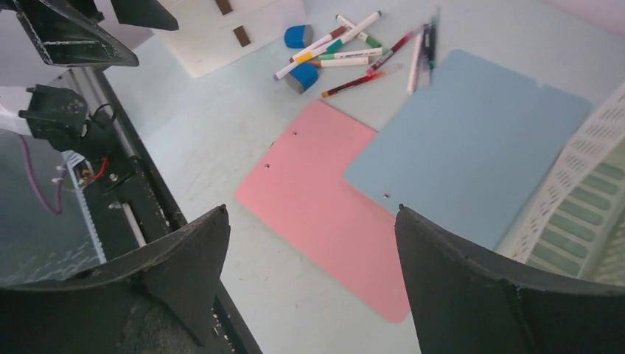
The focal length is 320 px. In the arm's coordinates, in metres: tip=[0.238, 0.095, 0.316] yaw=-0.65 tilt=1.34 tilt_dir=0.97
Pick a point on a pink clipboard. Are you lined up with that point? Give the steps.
Pink clipboard: at (293, 191)
Spot straight below the gripper: (361, 286)
Gap right in the image ~ -0.095 m
Gap up in the image ~ 0.144 m
Image right, in the arm's axes = (cos(yaw), sin(yaw)) = (cos(-0.65), sin(-0.65)) = (0.796, -0.605)
Image up, in the arm's axes = (-sin(yaw), cos(yaw)) = (0.605, 0.796)
Move = gap right * image right + gap up * image up = -0.095 * (0.796, -0.605) + 0.144 * (0.605, 0.796) = (0.011, 0.172) m
Goal = tip + move = (0.238, 0.095) + (0.011, 0.172) = (0.249, 0.267) m
Length of the move = sqrt(0.011**2 + 0.172**2) = 0.172 m
Lined up (within 0.02 m)? 0.172 >= 0.02, so no
